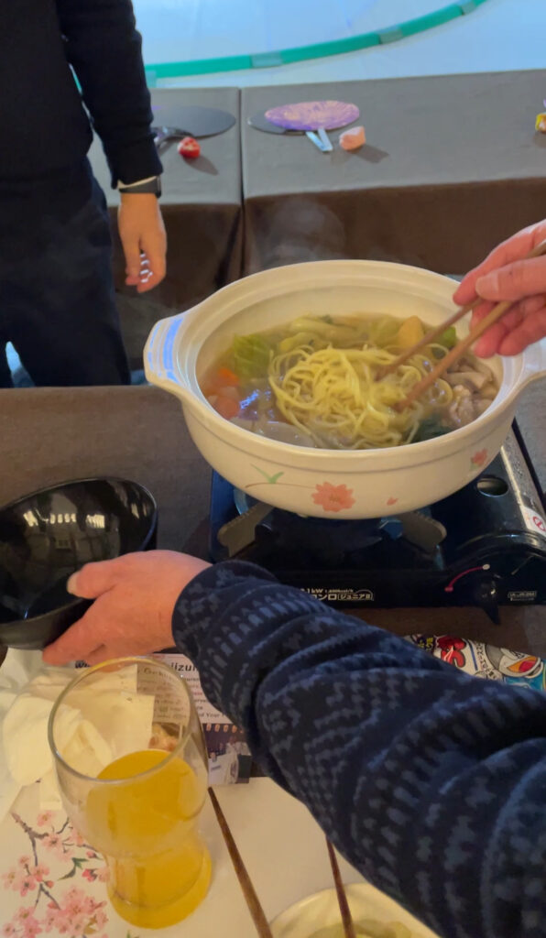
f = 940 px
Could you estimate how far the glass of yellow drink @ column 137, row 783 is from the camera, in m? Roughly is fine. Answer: 0.48 m.
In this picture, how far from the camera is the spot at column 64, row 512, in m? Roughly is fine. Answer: 0.68 m.
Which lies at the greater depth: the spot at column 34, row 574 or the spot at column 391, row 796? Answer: The spot at column 34, row 574.
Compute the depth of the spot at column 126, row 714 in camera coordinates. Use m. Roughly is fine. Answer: 0.54 m.
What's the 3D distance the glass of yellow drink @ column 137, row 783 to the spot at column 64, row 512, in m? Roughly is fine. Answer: 0.25 m.
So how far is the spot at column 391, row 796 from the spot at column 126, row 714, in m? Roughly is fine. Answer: 0.18 m.
